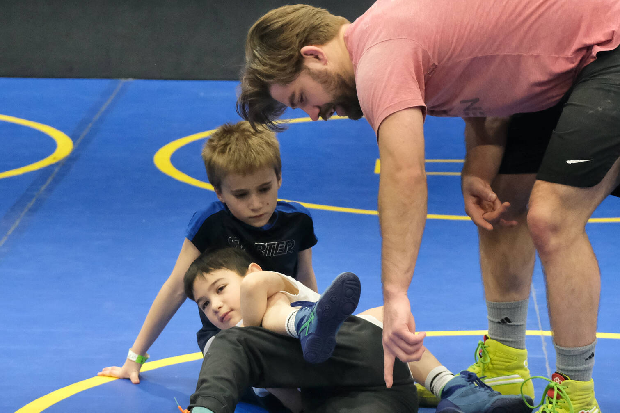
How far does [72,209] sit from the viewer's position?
430 inches

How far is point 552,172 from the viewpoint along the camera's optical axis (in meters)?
5.66

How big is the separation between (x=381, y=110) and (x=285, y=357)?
121 centimetres

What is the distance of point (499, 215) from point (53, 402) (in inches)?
57.7

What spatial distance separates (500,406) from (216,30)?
12114mm

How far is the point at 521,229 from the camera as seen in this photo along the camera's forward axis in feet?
21.5

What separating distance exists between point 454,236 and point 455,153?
11.6 ft

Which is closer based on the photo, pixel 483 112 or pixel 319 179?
pixel 483 112

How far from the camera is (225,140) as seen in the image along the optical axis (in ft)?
23.0

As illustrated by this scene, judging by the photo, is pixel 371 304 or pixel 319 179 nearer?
pixel 371 304

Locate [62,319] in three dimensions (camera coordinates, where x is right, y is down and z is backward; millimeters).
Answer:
(-917, 419, -7930)

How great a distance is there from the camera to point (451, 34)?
535 centimetres

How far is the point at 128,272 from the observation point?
8.96 meters

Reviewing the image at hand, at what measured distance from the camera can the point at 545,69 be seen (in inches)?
220

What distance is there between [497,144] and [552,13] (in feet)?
2.95

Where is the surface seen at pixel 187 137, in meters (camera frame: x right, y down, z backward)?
(-0.81, -0.46, -14.15)

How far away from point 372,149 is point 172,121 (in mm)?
1752

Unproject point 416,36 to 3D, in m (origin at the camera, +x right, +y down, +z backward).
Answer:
(0.26, -0.41, -5.20)

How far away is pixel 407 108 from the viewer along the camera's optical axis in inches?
194

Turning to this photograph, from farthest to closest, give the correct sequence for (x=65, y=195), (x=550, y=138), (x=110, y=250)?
(x=65, y=195) → (x=110, y=250) → (x=550, y=138)

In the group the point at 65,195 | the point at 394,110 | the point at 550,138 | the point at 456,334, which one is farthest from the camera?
the point at 65,195

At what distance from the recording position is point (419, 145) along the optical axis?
16.3ft

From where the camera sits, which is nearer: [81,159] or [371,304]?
[371,304]
